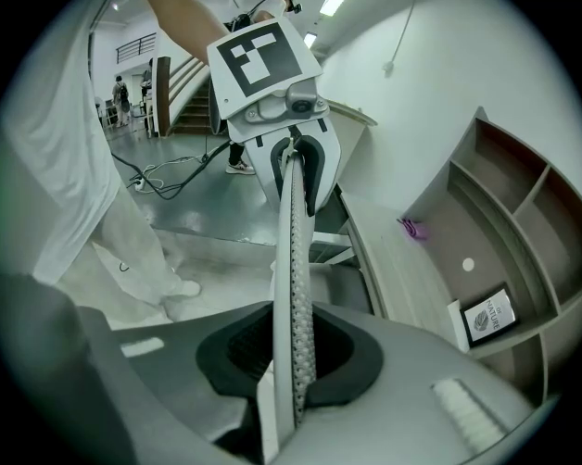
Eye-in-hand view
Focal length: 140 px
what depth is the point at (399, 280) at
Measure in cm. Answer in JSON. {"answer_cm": 32.4}
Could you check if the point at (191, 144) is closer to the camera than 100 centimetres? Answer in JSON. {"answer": false}
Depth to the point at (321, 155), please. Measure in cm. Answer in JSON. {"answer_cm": 13.5}
